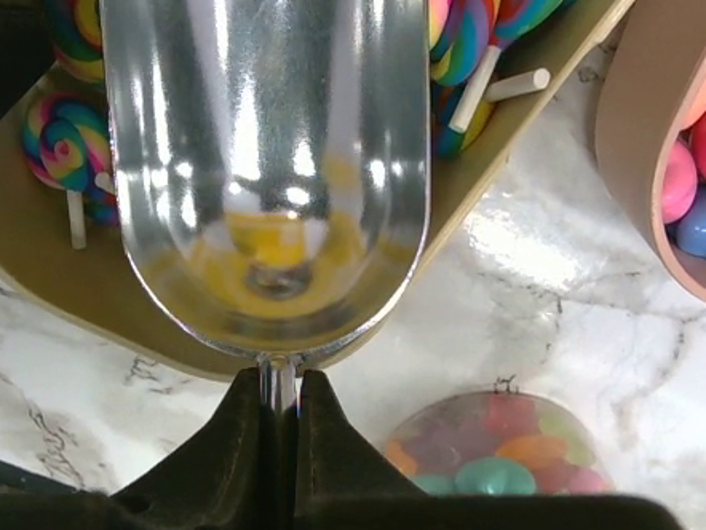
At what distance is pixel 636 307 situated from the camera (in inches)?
7.69

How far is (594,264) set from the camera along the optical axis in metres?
0.187

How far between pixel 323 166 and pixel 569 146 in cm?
8.3

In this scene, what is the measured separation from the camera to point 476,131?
5.10 inches

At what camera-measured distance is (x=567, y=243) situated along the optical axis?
7.24 inches

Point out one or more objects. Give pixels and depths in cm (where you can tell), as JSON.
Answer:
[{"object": "beige bowl", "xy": [622, 126], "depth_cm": 14.5}, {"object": "clear jar", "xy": [502, 454]}, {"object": "shiny metal scoop", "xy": [262, 110], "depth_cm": 11.2}]

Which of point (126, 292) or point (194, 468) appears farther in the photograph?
point (126, 292)

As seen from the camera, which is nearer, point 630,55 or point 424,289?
point 630,55

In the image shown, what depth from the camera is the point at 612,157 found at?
0.152 m

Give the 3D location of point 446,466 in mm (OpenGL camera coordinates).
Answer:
(29, -63, -195)

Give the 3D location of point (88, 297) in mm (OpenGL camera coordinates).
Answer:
(-62, -8, -142)

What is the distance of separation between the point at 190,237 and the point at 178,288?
10 mm

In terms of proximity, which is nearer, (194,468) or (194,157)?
(194,468)

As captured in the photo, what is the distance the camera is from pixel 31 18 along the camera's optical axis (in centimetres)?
11.5

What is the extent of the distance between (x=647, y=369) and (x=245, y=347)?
0.485ft

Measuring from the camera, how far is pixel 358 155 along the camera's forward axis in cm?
11.5

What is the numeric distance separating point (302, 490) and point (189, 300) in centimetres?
5.3

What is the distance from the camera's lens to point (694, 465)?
22.9 centimetres
